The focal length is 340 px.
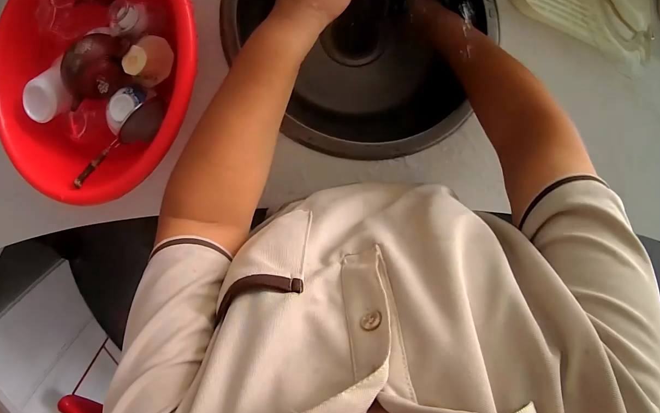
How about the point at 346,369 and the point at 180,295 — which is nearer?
the point at 346,369

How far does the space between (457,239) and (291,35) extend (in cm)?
19.4

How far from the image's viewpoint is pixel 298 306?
0.194 m

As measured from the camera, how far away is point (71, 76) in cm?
26.3

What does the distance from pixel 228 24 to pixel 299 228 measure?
10.74 inches

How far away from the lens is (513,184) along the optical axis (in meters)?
0.277

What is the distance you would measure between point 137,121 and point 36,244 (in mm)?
1725

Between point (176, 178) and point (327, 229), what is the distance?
135 mm

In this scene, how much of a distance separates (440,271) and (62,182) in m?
0.395

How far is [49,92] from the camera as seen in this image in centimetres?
28.3

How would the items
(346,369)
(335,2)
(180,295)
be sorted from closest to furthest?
(346,369) < (180,295) < (335,2)

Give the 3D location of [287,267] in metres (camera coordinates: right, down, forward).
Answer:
(-0.027, 0.039, 0.214)

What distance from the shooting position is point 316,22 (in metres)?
0.243

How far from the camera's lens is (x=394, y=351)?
16.3cm

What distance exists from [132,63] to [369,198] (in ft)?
0.942

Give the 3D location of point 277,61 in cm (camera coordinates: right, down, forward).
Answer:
(-4.0, -11.3, 24.4)

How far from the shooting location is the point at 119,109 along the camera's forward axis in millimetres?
310

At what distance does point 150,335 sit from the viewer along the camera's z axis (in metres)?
0.183

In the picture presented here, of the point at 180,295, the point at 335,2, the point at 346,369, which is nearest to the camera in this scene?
the point at 346,369

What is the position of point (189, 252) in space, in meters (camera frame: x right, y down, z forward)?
(-0.103, 0.035, 0.234)

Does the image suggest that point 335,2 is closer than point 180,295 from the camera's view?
No

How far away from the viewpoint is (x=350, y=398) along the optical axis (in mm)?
141
